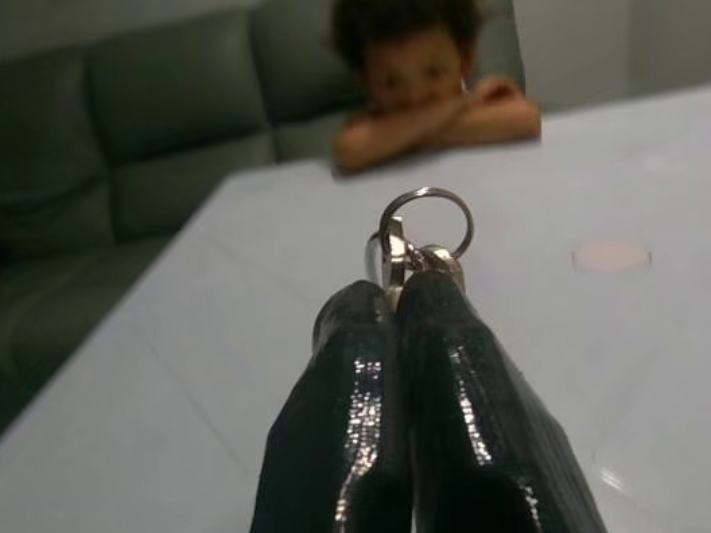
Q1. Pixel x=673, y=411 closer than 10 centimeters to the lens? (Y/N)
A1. N

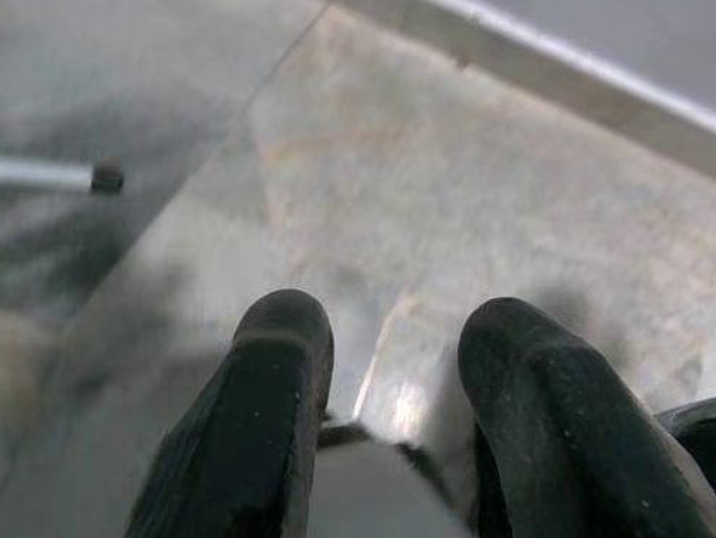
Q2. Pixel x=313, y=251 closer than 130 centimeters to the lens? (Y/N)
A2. Y

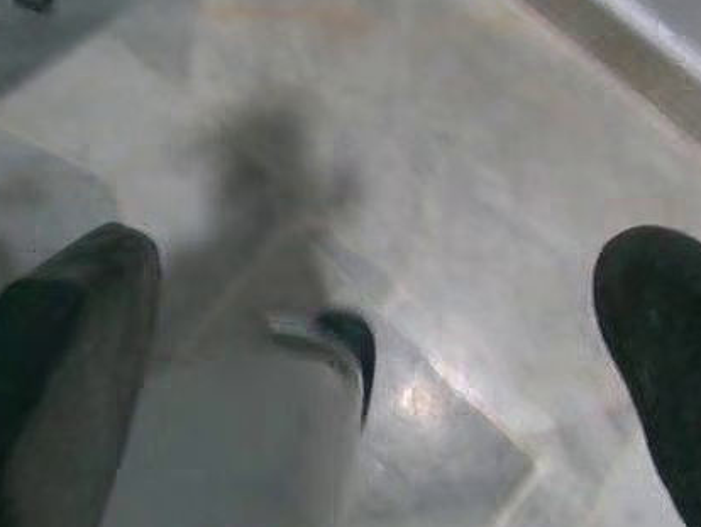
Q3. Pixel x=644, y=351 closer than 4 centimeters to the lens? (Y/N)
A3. N

